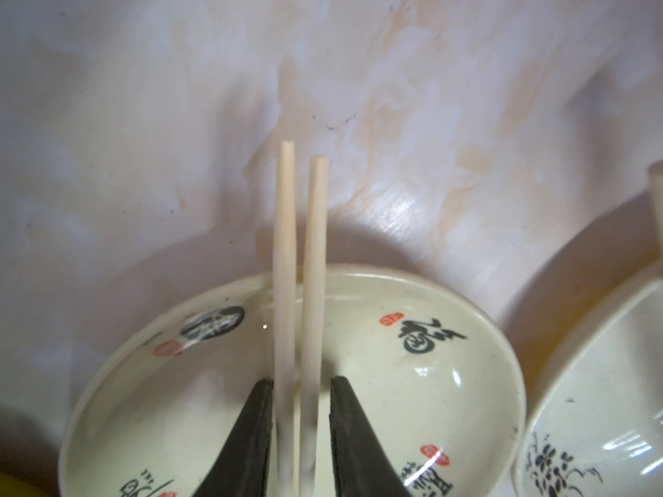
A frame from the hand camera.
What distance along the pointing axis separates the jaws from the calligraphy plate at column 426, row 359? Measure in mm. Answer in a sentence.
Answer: Projected onto the approach axis, the distance from the fingertips to the calligraphy plate at column 426, row 359 comes to 7 mm.
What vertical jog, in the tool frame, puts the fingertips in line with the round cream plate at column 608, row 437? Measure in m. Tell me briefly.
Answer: It's 0.05 m down.
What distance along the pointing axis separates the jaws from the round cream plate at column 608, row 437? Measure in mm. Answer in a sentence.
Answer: Projected onto the approach axis, the distance from the fingertips to the round cream plate at column 608, row 437 comes to 16 mm.
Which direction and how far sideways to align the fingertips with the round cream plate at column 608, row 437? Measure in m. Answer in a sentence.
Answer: The side-to-side move that centers the gripper on the round cream plate at column 608, row 437 is 0.15 m right.
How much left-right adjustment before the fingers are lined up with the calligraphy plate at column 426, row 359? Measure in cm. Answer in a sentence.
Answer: The left/right displacement of the calligraphy plate at column 426, row 359 relative to the tool tip is 4 cm right.
